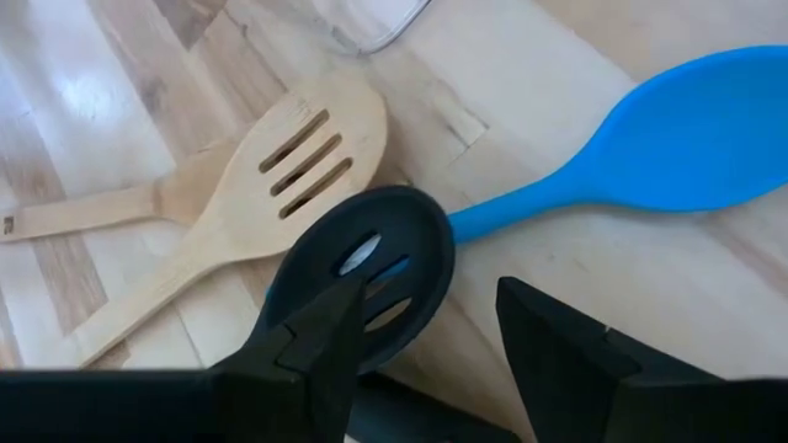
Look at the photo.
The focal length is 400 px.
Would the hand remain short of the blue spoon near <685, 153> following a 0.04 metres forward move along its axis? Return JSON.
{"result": false}

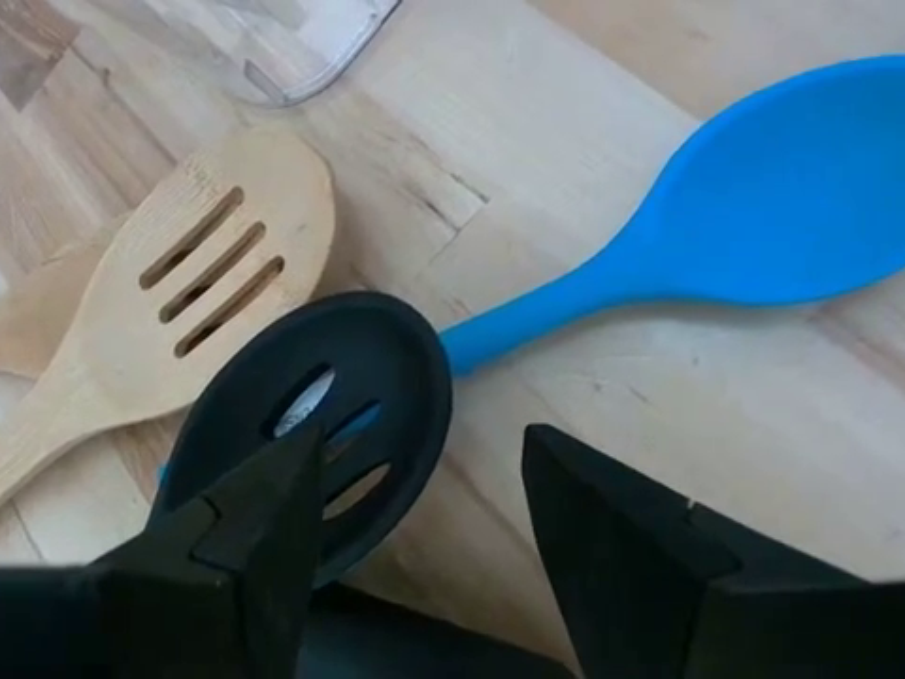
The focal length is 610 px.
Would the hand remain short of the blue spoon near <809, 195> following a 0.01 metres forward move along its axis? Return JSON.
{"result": true}

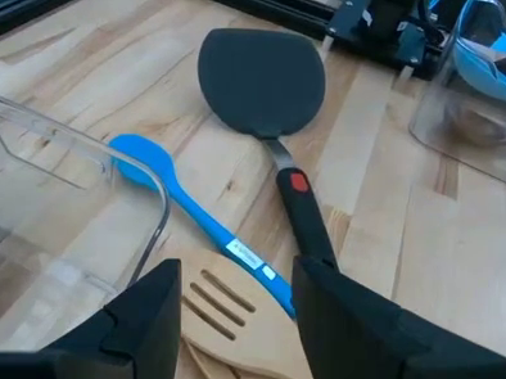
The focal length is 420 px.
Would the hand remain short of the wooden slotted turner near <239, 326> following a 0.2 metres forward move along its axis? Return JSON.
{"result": false}

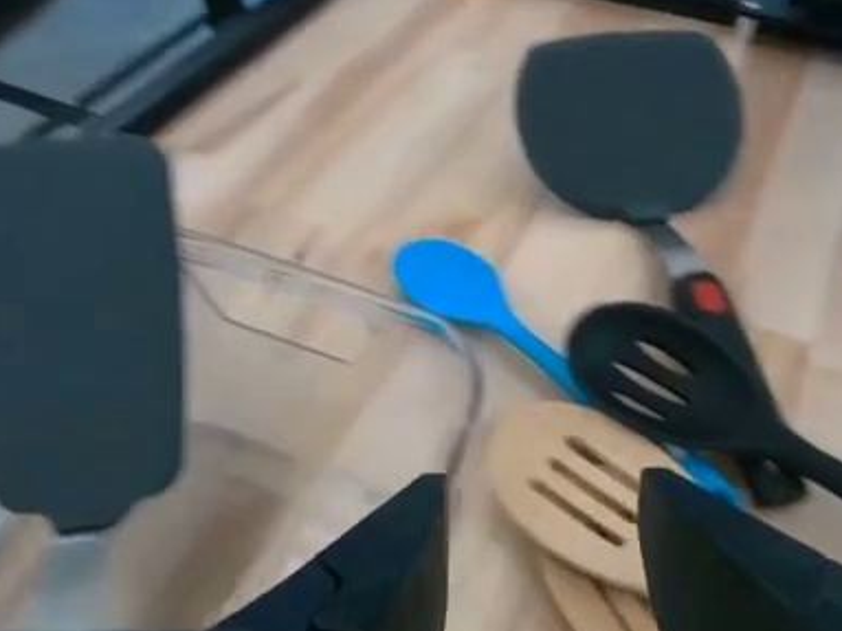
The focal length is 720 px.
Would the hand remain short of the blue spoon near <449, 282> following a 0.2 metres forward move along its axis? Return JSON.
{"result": true}

